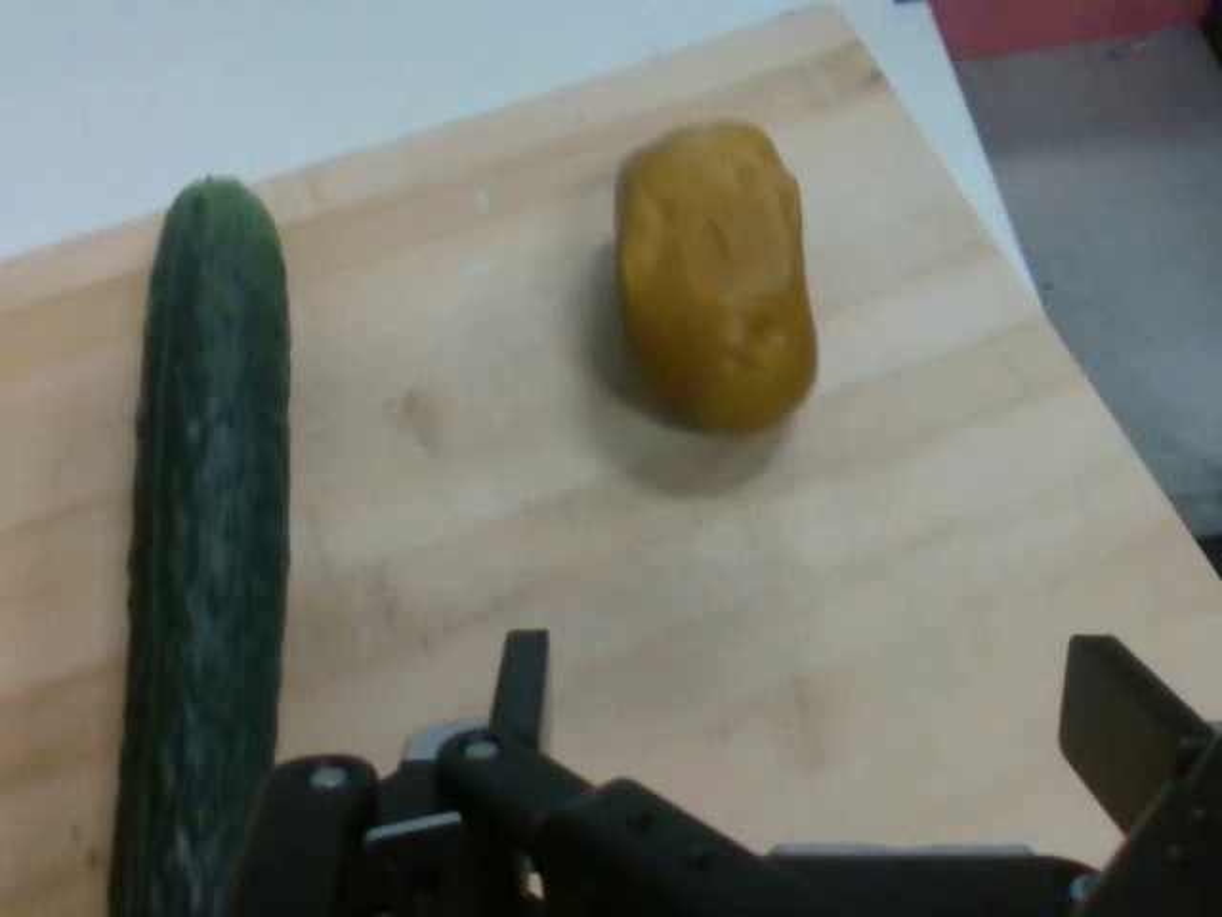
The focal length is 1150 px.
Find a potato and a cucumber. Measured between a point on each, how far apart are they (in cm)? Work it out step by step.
Potato: pixel (716, 276), depth ≈ 30.8 cm
Cucumber: pixel (209, 553), depth ≈ 28.4 cm
Offset across the image ≈ 14.6 cm
Depth offset = 30.8 − 28.4 = 2.4 cm
Straight-line distance = √(offset across the image² + depth offset²) = √(14.6² + 2.4²) = 14.8 cm
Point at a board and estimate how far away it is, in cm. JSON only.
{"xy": [573, 497], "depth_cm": 33.1}
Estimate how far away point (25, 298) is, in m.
0.363
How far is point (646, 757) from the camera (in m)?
0.297
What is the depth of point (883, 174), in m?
0.385
